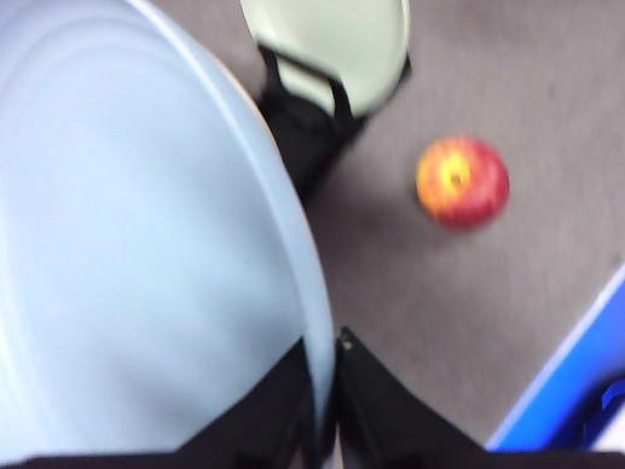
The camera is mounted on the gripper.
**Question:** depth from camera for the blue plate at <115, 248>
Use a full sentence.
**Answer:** From the viewpoint of this photo, the blue plate at <115, 248> is 185mm away.

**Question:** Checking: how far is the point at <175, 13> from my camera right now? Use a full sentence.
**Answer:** The point at <175, 13> lies at roughly 718mm from the camera.

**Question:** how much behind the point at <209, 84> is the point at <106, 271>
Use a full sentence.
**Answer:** Taking the point at <209, 84> as the reference, the point at <106, 271> is farther away by 78mm.

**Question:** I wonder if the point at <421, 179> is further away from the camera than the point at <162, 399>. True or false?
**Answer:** true

